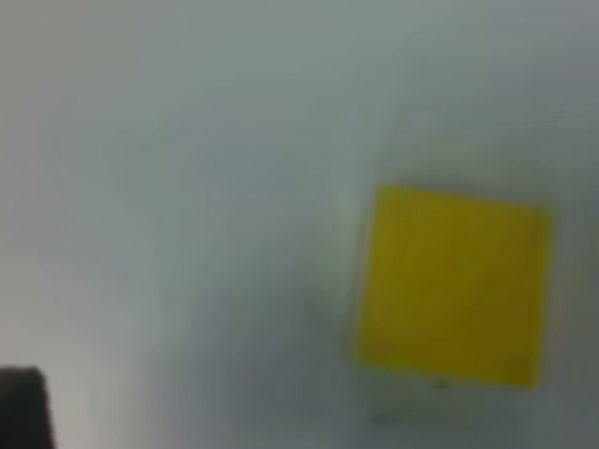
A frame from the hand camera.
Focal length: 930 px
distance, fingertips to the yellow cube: 8.4 cm
